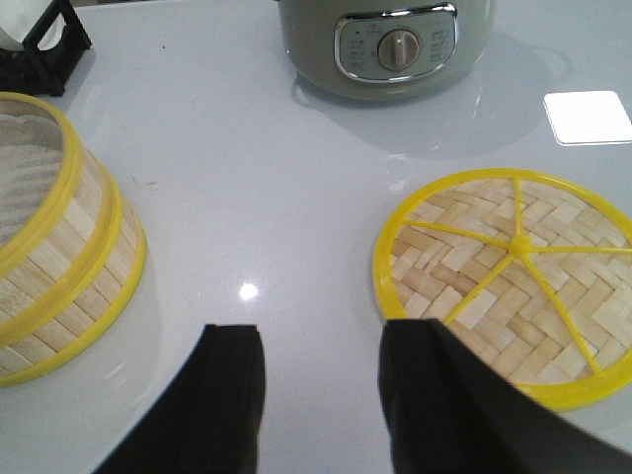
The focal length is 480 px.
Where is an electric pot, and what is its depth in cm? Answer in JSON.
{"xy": [390, 44], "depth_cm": 47.1}
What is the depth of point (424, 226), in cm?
42.0
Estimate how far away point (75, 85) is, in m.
0.650
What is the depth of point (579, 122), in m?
0.509
